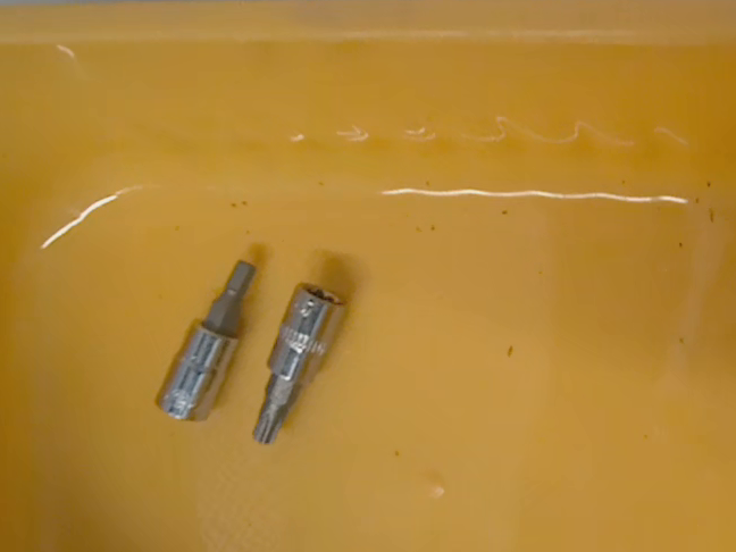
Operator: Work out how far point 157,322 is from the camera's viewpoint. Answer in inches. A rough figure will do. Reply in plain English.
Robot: About 8 in from the camera.
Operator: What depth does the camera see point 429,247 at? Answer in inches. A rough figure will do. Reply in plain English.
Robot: Around 7 in.
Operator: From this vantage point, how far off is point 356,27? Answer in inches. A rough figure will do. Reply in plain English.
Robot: Roughly 5 in from the viewpoint.
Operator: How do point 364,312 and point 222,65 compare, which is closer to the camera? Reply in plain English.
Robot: The nearer one is point 222,65.
